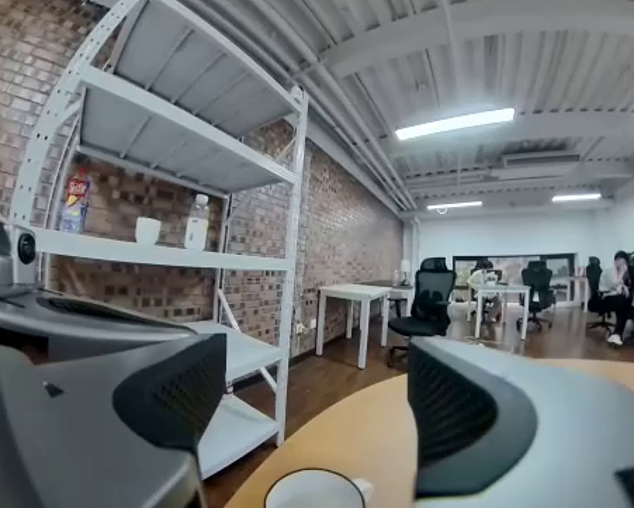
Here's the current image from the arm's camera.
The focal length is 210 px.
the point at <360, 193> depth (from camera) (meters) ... 3.00
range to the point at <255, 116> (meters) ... 1.00
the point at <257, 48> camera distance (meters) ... 1.04
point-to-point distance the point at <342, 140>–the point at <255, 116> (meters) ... 1.78
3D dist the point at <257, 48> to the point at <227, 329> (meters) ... 1.81
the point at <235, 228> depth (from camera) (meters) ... 1.34
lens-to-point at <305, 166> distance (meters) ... 1.92
